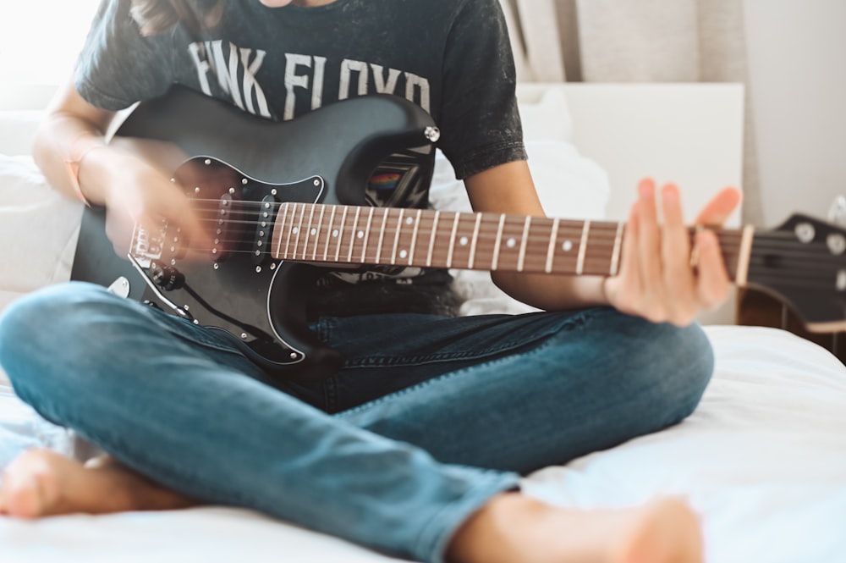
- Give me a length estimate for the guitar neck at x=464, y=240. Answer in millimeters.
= 411
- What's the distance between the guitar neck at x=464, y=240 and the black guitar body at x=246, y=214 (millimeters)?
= 269
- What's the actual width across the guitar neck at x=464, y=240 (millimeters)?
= 47
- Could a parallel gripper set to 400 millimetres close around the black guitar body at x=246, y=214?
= yep
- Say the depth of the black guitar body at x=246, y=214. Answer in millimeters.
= 1258
